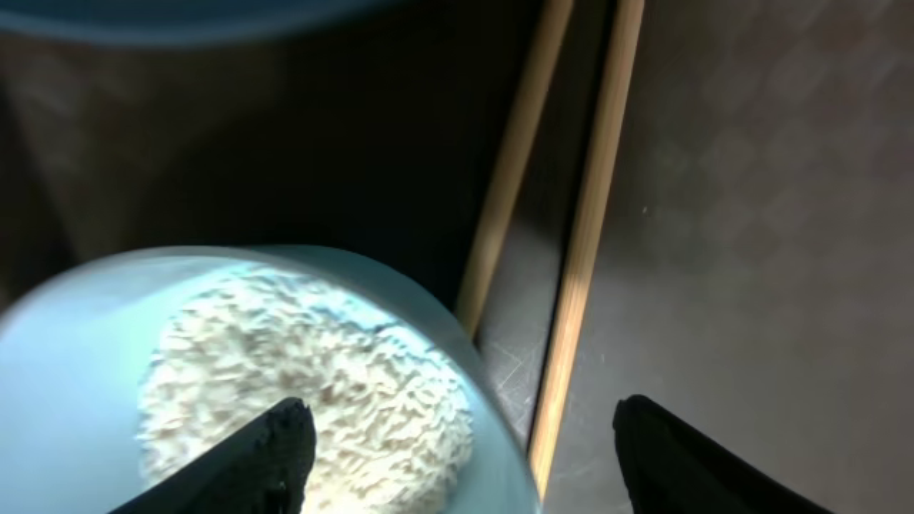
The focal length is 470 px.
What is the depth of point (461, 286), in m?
0.134
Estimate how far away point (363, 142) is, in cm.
12.3
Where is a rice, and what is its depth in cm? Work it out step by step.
Location: (254, 349)
Edges: (153, 366), (471, 423)
Size in the image = sqrt((471 - 153)**2 + (423 - 366)**2) = 323 px
True size ~ 8.9 cm
Distance from the camera = focal length * true size / size in the image = 470 * 8.9 / 323 = 13.0 cm
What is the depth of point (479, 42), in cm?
11.6
